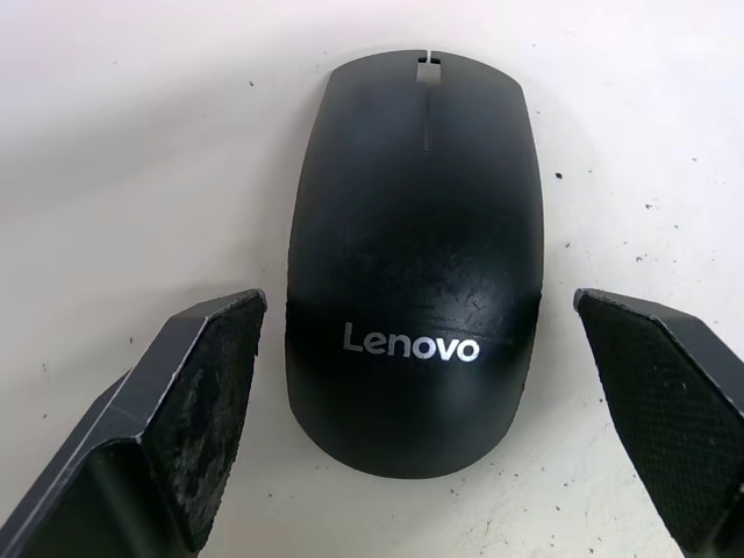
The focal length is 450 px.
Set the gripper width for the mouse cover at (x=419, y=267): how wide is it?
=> About 5.7 cm.
